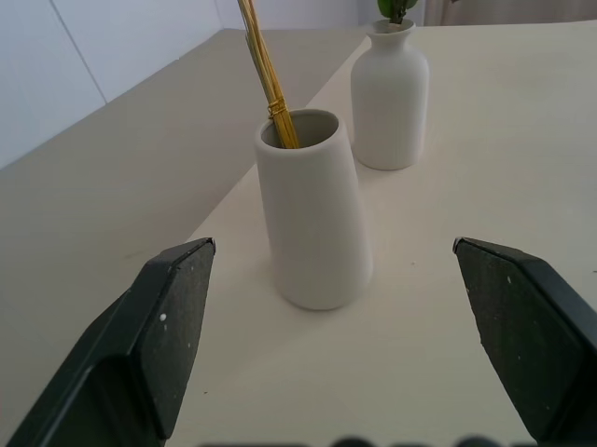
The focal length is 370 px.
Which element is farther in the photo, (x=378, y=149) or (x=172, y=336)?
(x=378, y=149)

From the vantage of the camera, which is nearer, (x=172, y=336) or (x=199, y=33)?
(x=172, y=336)

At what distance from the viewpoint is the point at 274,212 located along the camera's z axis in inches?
9.24

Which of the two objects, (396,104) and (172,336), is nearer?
(172,336)

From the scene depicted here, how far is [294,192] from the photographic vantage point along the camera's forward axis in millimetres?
216

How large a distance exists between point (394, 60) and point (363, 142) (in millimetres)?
90

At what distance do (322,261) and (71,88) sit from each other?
61.1cm

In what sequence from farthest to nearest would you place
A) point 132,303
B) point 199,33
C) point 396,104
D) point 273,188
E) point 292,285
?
point 199,33
point 396,104
point 292,285
point 273,188
point 132,303

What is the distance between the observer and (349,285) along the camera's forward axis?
27.7 centimetres

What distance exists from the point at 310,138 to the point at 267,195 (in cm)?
4.7

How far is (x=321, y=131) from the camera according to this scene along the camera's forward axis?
0.23 meters

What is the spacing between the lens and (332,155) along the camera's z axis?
213 mm

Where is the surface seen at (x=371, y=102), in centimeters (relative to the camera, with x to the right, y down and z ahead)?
(7.0, -11.9, 35.4)

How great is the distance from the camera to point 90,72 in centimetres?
64.8

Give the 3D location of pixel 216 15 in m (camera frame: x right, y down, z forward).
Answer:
(-0.201, -0.518, 0.890)

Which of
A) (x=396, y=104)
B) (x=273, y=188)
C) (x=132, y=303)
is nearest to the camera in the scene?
(x=132, y=303)

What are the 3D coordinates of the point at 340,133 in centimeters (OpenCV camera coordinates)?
(2.4, -5.3, 21.2)

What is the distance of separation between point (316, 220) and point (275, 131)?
0.06 m

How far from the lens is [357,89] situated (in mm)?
356

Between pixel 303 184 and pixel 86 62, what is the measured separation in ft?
2.05

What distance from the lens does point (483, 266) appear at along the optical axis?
8.8 centimetres

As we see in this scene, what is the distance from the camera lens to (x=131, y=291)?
68 millimetres

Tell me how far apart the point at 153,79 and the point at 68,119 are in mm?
194
